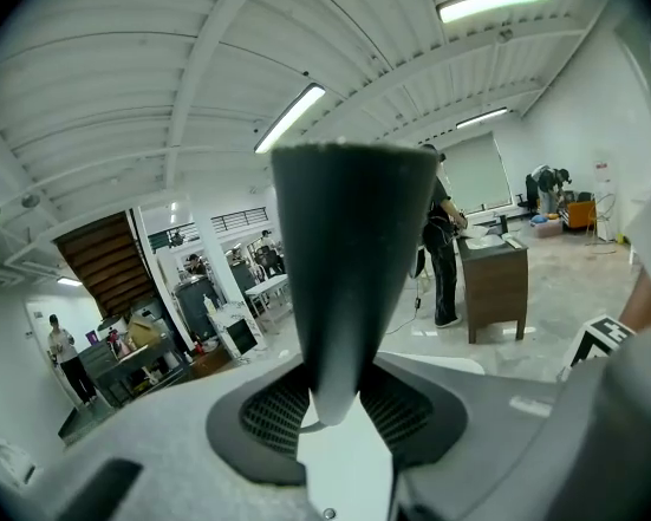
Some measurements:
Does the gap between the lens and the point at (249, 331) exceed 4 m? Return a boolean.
False
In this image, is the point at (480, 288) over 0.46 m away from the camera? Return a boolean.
True
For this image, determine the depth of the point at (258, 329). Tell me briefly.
Roughly 2.27 m.
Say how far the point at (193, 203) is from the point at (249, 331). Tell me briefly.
Just about 2.09 m.
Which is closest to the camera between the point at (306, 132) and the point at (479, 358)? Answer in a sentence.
The point at (479, 358) sits closer.
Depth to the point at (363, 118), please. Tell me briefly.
Around 2.56 m.
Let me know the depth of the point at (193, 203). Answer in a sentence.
I'd estimate 2.31 m.
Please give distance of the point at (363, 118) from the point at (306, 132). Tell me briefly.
~1.01 m
